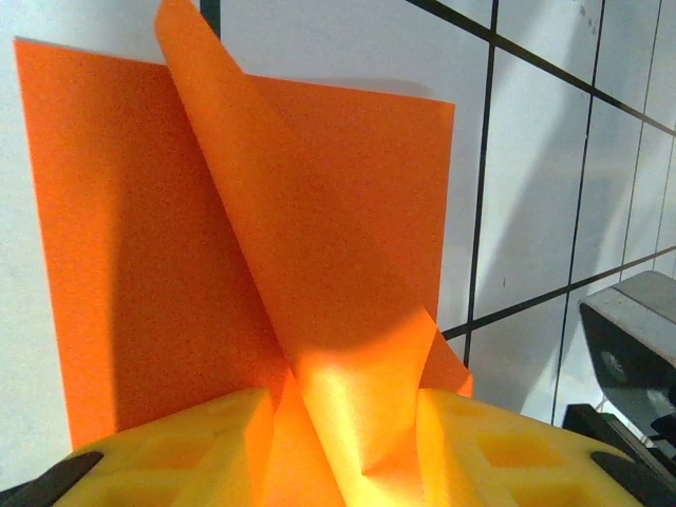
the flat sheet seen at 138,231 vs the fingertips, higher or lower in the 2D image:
higher
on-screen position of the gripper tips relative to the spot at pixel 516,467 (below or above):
above
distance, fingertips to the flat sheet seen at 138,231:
6 cm
